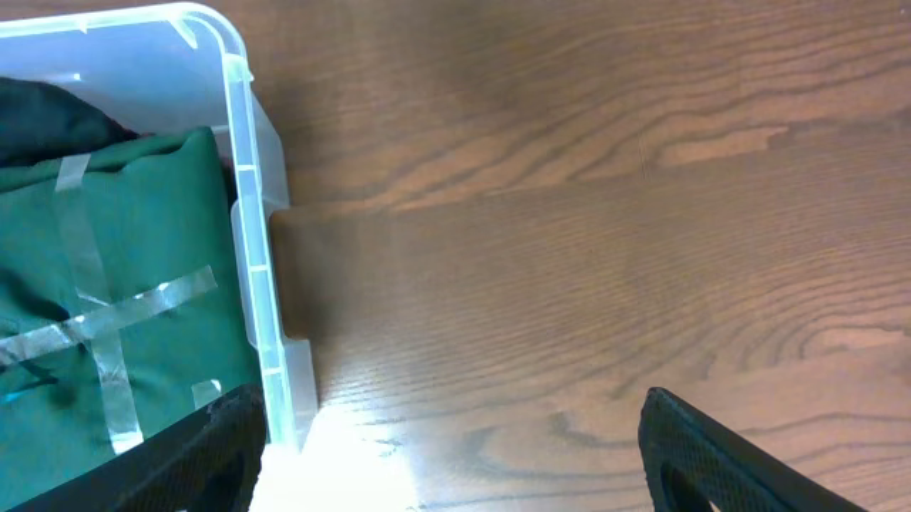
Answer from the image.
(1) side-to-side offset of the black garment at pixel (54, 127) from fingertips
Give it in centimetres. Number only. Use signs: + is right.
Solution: -22.8
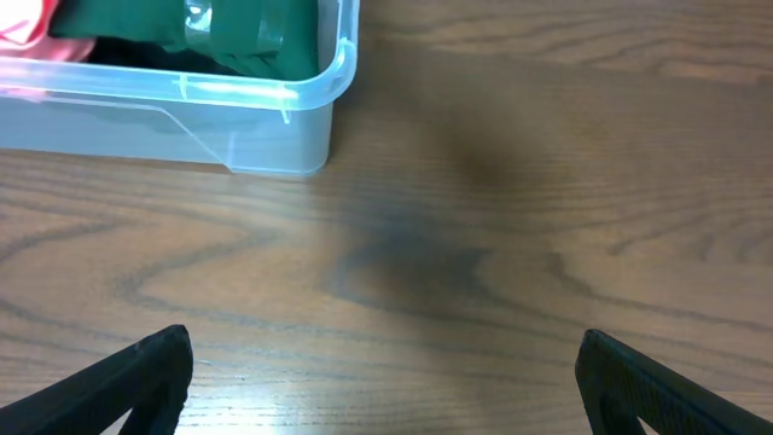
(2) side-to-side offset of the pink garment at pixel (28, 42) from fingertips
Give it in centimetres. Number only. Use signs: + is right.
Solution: -16.2
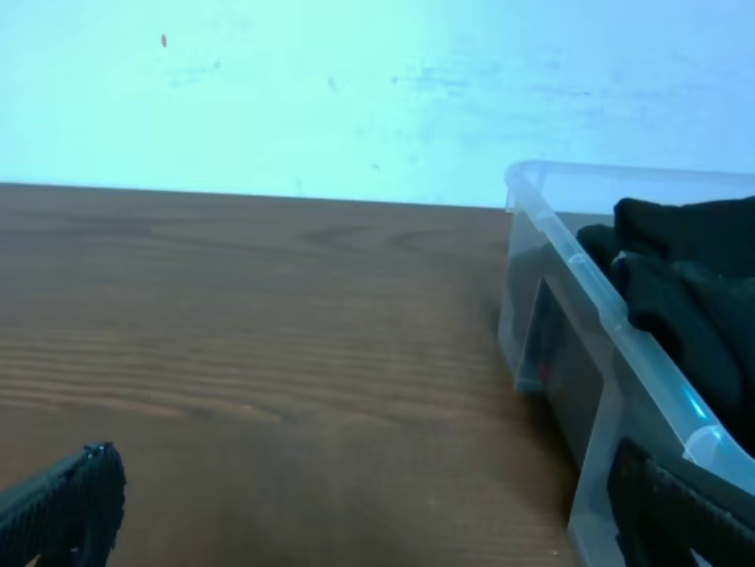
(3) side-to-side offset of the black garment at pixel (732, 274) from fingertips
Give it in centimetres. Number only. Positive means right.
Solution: 17.4
